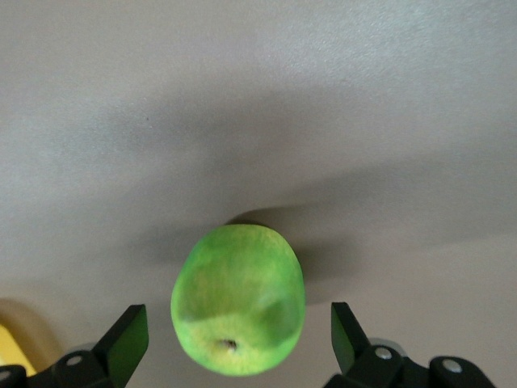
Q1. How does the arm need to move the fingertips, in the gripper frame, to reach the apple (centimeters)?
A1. 0.0 cm to the left, 0.9 cm up and 1.0 cm back.

